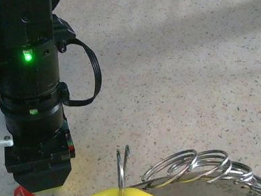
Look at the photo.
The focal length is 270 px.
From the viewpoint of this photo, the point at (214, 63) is 0.38 metres away.
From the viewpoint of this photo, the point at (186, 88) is 0.37 metres away.
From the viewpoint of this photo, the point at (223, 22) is 0.43 metres away.
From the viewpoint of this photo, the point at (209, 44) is 0.41 metres away.
